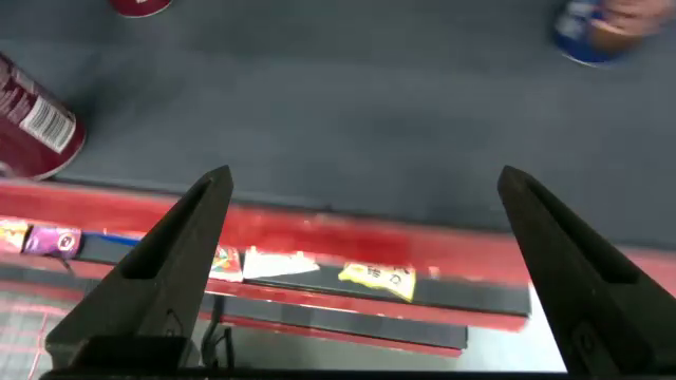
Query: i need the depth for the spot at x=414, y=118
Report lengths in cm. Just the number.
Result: 27.6
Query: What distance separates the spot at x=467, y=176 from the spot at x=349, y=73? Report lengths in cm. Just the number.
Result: 13.2
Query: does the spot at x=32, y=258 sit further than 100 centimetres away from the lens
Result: no
